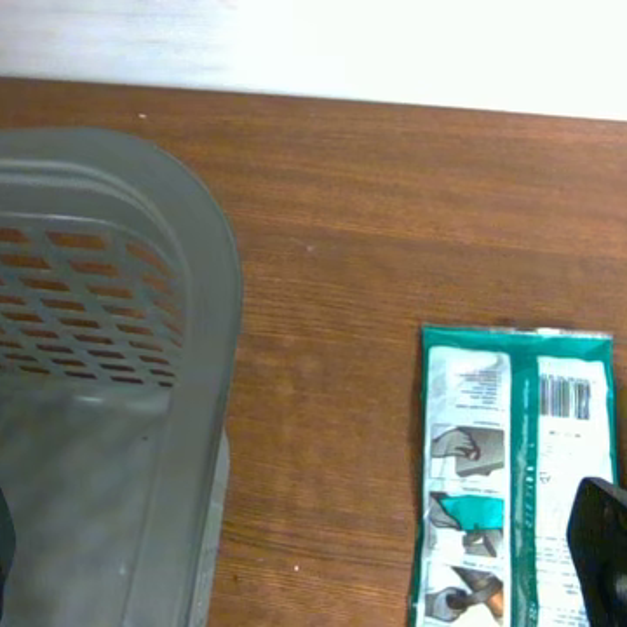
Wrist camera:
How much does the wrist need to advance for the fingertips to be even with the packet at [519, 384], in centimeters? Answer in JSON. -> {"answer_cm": 28.7}
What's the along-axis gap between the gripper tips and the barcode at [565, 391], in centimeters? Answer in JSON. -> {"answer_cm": 28.0}
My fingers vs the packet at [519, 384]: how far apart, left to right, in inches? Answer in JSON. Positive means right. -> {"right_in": 6.6}
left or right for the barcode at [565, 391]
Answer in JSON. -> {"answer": "right"}
